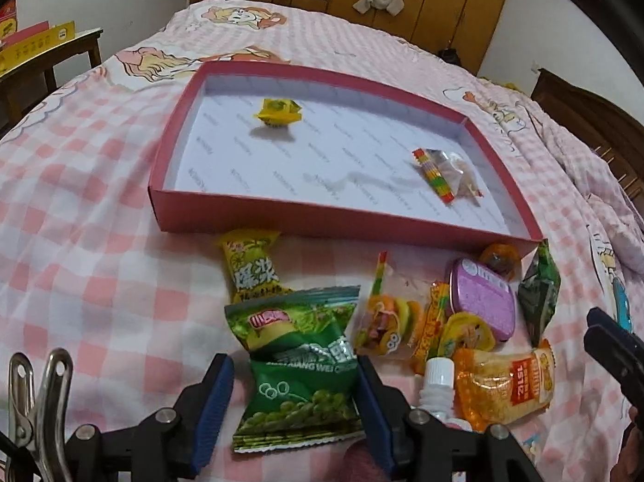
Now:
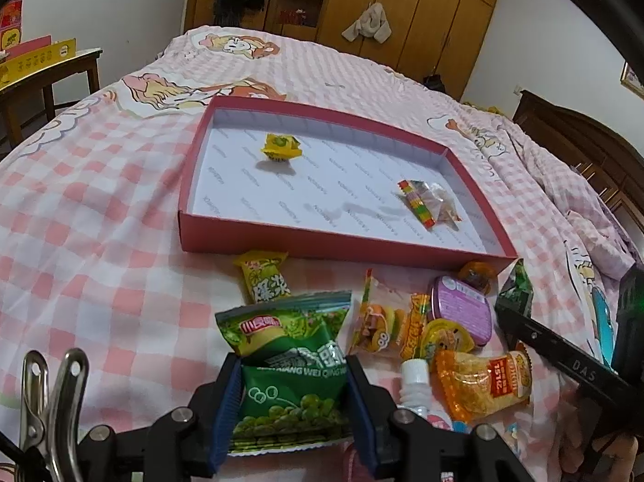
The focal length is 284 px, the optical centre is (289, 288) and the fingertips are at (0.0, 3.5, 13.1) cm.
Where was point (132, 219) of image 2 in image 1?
[109, 199]
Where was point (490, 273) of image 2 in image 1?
[515, 257]
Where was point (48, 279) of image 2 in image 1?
[25, 269]
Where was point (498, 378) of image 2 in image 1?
[520, 382]
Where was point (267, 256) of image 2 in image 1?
[254, 236]
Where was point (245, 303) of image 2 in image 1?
[229, 290]
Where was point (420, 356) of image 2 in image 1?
[440, 355]
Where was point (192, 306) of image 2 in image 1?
[169, 294]
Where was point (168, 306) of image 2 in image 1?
[144, 296]
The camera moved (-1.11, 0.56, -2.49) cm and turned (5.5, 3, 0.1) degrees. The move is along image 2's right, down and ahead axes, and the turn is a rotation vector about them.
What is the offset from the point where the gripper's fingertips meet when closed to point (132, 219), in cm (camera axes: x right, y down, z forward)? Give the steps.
Same point in image 1: (109, 199)
Lens distortion: too large to triangulate
Depth ≈ 16.4 cm
Right of the camera ≈ -10.5 cm
Down from the camera ≈ -4.6 cm
From the fingertips = (right, down, depth) - fingertips = (-10.5, -4.6, 16.4) - (0.0, 3.5, 13.1) = (-10.5, -8.1, 3.3) cm
Between the fingers? no
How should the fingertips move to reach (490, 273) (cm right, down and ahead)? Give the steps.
Same point in image 1: (515, 257)
Lens distortion: too large to triangulate
Depth ≈ 18.6 cm
Right of the camera ≈ 16.1 cm
Down from the camera ≈ -1.2 cm
From the fingertips = (right, down, depth) - fingertips = (16.1, -1.2, 18.6) - (0.0, 3.5, 13.1) = (16.1, -4.7, 5.5) cm
Between the fingers? no
